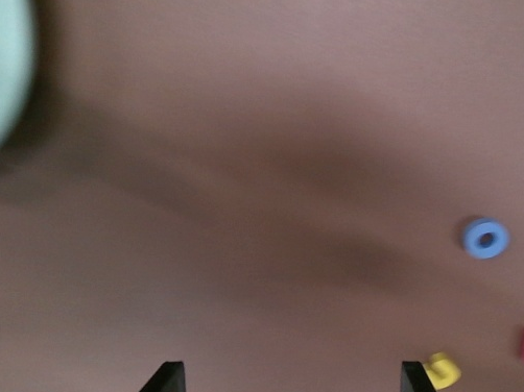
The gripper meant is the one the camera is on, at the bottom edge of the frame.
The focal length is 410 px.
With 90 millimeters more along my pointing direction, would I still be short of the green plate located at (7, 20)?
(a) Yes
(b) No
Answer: b
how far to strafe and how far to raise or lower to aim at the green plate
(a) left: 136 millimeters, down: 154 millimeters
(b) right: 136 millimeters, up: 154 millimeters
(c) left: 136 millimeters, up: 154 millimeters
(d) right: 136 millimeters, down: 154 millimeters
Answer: c
